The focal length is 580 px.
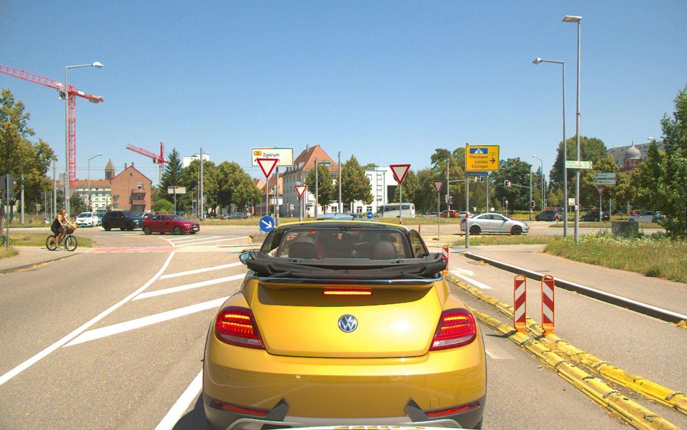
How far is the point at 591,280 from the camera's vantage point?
41.0 ft

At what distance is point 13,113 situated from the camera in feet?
115

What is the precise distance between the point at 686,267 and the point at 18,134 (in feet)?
116

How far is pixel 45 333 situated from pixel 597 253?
14458 millimetres

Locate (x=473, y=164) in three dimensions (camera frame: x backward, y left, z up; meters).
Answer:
(-25.77, -5.54, 2.00)

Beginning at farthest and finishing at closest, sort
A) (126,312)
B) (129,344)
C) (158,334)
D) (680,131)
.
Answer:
(680,131)
(126,312)
(158,334)
(129,344)

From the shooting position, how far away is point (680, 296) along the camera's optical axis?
989cm

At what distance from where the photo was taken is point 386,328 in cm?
330

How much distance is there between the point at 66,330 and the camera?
781cm

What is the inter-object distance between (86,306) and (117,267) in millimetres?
8316

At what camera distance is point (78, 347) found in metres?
6.80

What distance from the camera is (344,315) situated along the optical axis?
10.9ft

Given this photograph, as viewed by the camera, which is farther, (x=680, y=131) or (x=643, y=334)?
(x=680, y=131)

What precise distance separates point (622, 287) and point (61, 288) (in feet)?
38.6

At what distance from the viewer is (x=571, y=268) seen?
1507 cm

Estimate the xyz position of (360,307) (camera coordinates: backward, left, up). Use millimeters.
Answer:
(-3381, -65, -533)

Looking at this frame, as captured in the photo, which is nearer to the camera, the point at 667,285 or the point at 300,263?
the point at 300,263

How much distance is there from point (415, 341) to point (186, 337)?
4555 millimetres

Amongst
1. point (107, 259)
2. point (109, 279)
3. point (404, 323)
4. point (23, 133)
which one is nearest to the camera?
point (404, 323)

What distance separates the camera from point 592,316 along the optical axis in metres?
8.88

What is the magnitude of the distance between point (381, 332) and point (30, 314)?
7903mm

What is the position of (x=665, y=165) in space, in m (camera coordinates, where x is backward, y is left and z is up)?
(-24.45, -13.38, 1.88)
